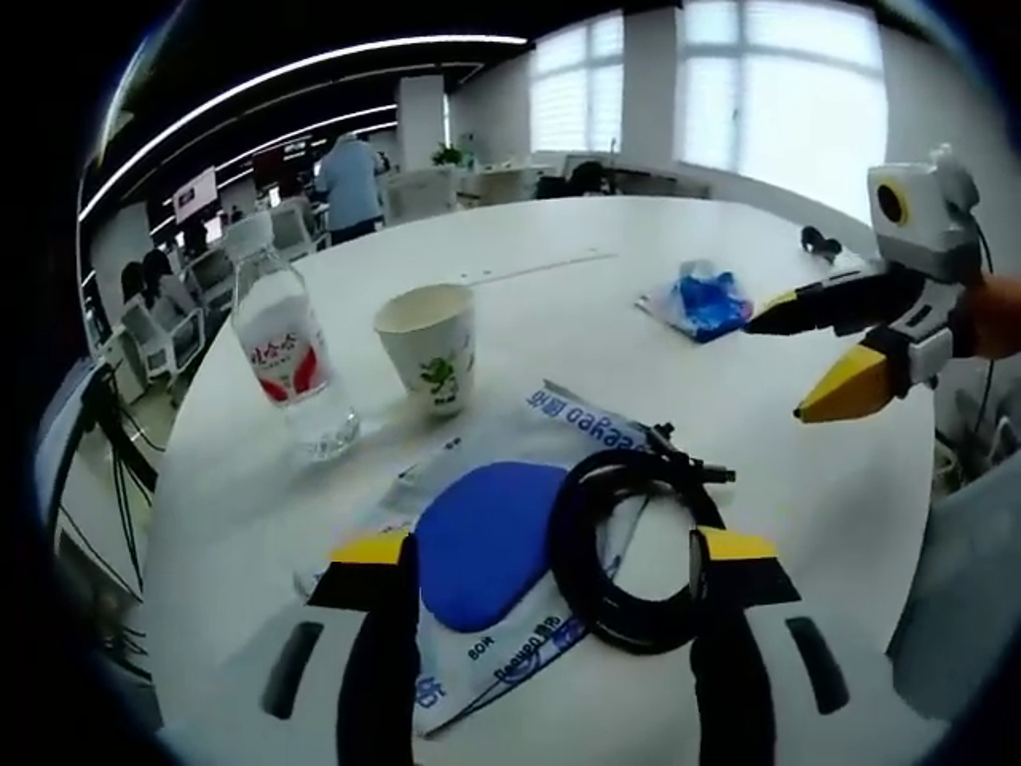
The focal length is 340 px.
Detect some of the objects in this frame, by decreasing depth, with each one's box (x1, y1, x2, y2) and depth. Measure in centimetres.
1. white office chair: [474, 168, 539, 206]; 308.1 cm
2. green potted plant: [431, 144, 464, 166]; 278.8 cm
3. white office chair: [383, 168, 458, 225]; 171.7 cm
4. white office chair: [270, 198, 327, 262]; 163.0 cm
5. blue plastic packet: [637, 260, 753, 343]; 35.7 cm
6. white paper cup: [373, 284, 475, 415]; 19.5 cm
7. coiled black cable: [547, 424, 735, 654]; 17.9 cm
8. blue oval pad: [415, 461, 566, 632]; 16.3 cm
9. clear plastic bottle: [227, 212, 361, 460]; 14.5 cm
10. white plastic packaging bag: [359, 381, 645, 736]; 11.1 cm

